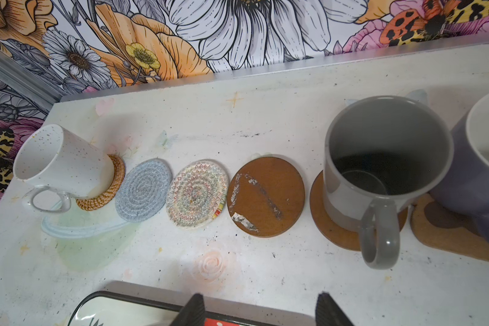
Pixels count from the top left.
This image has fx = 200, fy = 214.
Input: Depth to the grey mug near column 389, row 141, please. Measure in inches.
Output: 7.4
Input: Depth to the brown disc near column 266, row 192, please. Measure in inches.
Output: 11.0
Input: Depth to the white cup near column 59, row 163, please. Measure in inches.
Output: 11.2
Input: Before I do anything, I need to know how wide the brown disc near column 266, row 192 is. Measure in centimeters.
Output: 10.9
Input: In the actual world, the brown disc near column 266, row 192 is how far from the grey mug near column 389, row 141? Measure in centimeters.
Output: 15.1
